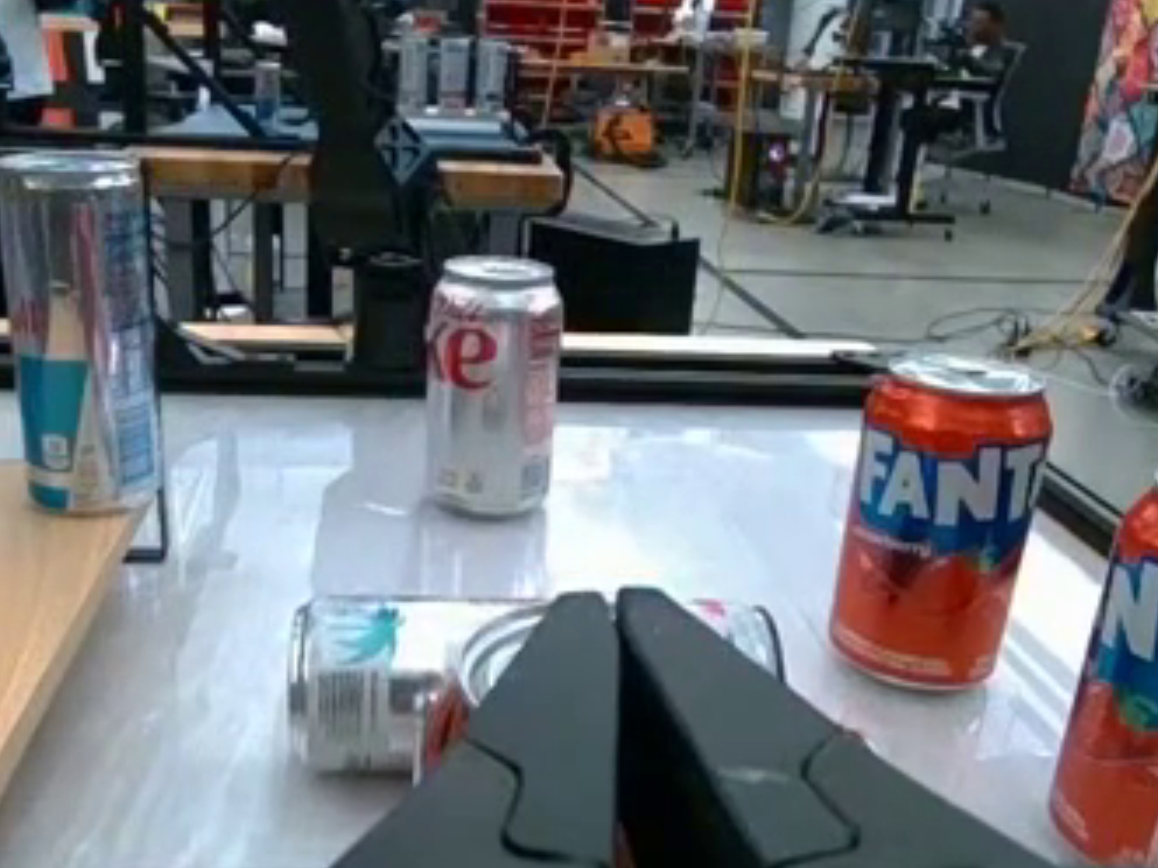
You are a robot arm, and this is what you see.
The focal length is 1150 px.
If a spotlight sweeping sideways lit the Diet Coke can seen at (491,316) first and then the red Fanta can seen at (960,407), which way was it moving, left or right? right
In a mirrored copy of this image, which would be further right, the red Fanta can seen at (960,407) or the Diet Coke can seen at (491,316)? the Diet Coke can
